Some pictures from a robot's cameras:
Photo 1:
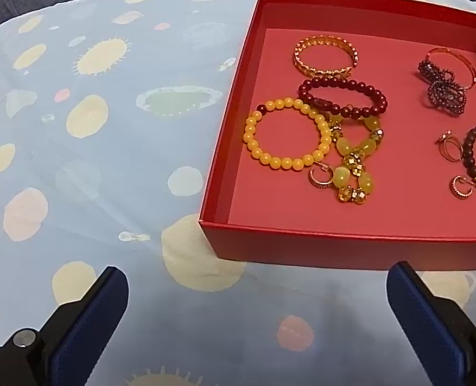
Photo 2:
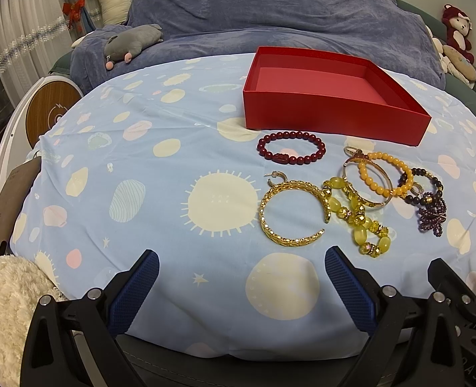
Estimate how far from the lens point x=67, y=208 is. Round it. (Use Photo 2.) ~18 centimetres
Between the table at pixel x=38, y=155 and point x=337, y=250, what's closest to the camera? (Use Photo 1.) point x=337, y=250
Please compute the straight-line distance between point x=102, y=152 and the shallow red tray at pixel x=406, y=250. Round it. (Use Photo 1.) ~22 centimetres
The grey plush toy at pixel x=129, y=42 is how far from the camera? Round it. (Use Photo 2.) ~78 centimetres
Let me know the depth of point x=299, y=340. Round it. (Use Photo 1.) ~16 centimetres
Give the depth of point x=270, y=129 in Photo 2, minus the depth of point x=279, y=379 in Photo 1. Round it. 7 centimetres
